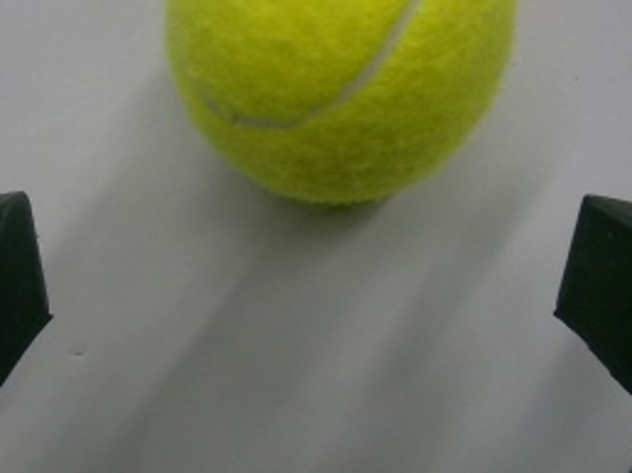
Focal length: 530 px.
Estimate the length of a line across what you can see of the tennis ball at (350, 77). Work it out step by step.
True size ≈ 5.7 cm
Edges: (175, 77), (498, 77)
Size in pixels = 498 − 175 = 323 px
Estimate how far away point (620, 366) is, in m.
0.080
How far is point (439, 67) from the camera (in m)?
0.082
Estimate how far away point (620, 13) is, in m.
0.143
